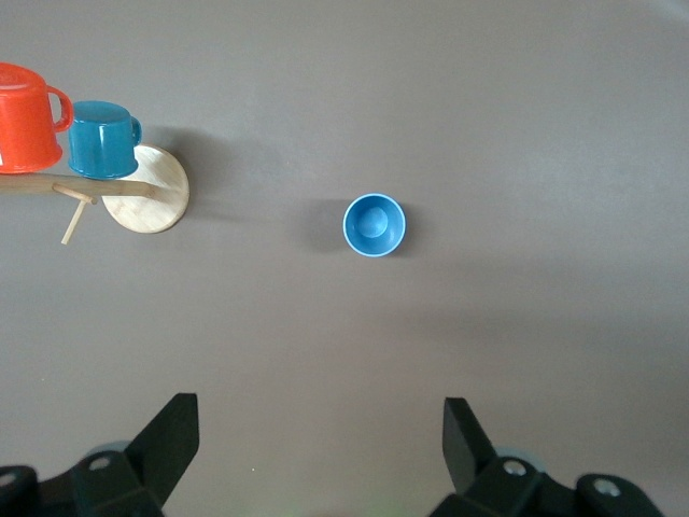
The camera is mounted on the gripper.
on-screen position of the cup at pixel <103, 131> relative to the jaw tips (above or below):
Above.
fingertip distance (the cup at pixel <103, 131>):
44.8 centimeters.
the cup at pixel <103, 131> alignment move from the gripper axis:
Left: 26.2 centimeters and up: 18.2 centimeters.
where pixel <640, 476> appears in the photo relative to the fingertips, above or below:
Below.
